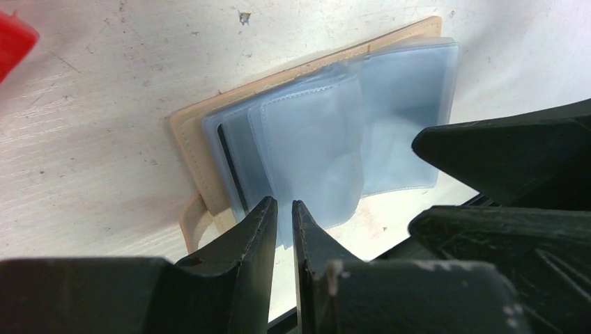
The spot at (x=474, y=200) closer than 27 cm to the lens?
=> No
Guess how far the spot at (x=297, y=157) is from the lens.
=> 15.2 cm
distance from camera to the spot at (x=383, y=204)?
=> 24.6 cm
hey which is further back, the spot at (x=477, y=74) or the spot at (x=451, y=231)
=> The spot at (x=477, y=74)
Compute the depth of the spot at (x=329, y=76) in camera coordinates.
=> 14.5 cm
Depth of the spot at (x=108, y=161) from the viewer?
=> 11.7 cm
